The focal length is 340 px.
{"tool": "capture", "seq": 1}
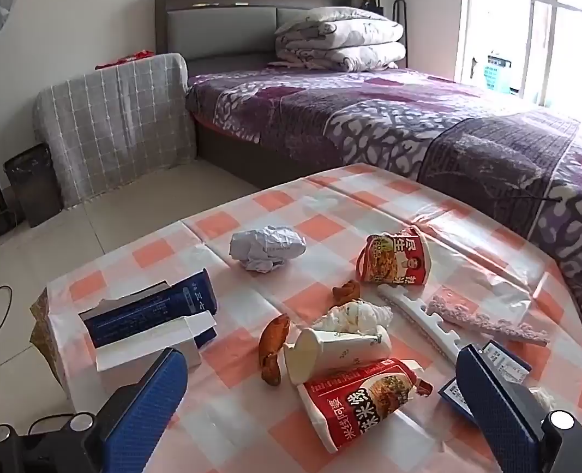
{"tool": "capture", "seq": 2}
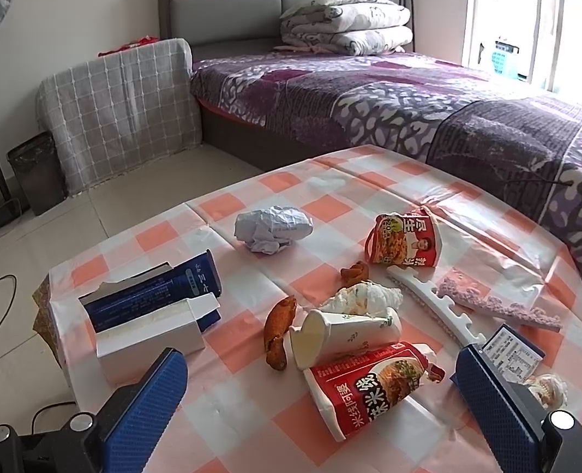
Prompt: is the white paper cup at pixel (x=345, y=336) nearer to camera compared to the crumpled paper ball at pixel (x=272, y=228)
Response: Yes.

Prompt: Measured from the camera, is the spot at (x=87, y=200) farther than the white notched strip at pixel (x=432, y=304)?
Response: Yes.

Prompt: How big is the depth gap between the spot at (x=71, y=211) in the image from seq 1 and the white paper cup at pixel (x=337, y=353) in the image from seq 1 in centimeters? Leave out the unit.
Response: 93.9

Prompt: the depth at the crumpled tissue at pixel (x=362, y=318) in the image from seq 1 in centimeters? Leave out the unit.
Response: 32.2

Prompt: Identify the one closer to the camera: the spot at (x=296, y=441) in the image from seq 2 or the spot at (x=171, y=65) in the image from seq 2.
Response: spot at (x=296, y=441) in the image from seq 2

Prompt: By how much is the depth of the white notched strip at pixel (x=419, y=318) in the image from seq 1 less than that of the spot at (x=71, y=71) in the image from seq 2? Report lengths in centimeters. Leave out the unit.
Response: 63.9

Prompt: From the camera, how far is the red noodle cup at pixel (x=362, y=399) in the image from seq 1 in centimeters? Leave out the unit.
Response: 22.4

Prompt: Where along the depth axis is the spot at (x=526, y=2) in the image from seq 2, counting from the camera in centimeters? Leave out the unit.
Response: 161.2

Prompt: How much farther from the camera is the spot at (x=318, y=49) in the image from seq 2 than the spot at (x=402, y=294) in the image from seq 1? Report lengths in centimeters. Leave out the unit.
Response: 129.4

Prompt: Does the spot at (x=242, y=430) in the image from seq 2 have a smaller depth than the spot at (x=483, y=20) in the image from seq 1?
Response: Yes.

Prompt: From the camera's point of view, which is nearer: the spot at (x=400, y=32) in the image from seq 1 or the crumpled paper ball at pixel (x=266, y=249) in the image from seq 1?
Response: crumpled paper ball at pixel (x=266, y=249) in the image from seq 1

